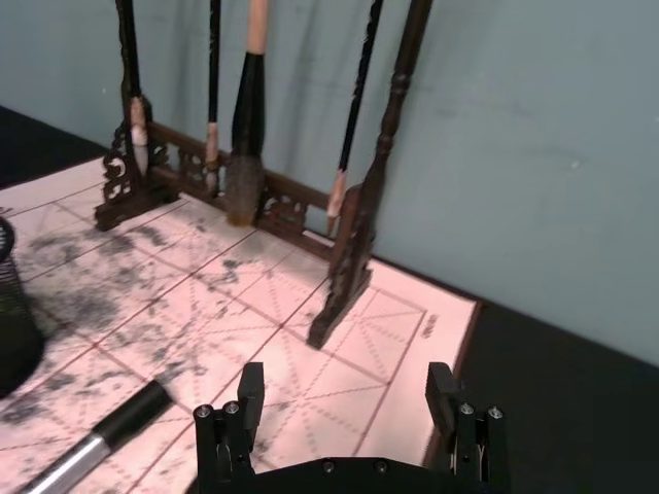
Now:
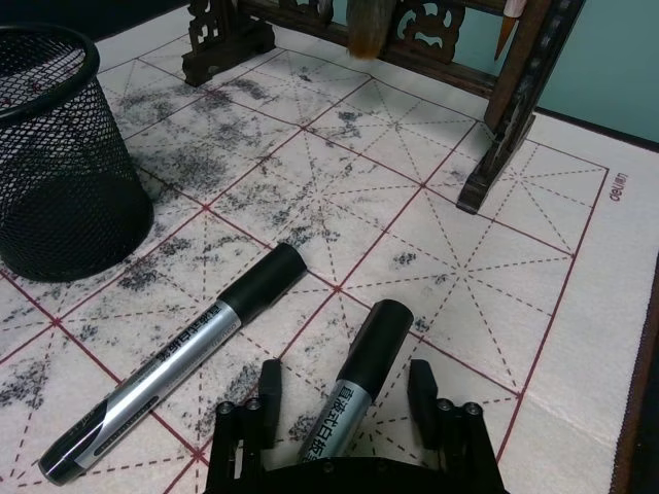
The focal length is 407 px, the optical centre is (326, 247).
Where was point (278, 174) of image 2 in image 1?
[164, 315]
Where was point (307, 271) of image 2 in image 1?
[173, 402]
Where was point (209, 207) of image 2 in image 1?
[98, 344]
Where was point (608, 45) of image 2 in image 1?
[421, 221]
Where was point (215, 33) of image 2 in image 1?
[126, 190]
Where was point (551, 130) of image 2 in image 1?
[388, 279]
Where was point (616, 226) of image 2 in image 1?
[423, 359]
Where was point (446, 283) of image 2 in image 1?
[287, 410]
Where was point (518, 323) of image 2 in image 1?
[337, 442]
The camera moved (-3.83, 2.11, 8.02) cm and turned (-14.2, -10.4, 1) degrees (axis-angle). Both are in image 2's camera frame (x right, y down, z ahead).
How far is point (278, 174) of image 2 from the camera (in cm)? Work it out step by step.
In image 1: (164, 315)
Lens distortion: small
Without the rotation = (164, 315) rotated by (14.2, 10.4, -1) degrees = (246, 214)
Shift in y = 214 - 174 = 40 px
Pixels from centre = 214 - 247 = -33 px
Depth = (focal length * move down - pixels from centre * move ahead) / shift = (407 * 2.11 - (-33) * 8.02) / 40 = (858.77 - (-264.66)) / 40 = 1123.43 / 40 = 28.1 cm
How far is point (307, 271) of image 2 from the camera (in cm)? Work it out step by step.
In image 1: (173, 402)
Lens distortion: small
Without the rotation = (173, 402) rotated by (14.2, 10.4, -1) degrees = (261, 291)
Shift in x = 261 - 307 = -46 px
Pixels from centre = 261 - 326 = -65 px
Depth = (focal length * move right - pixels from centre * move ahead) / shift = (407 * (-3.83) - (-65) * 8.02) / (-46) = (-1558.81 - (-521.3)) / (-46) = -1037.51 / (-46) = 22.6 cm
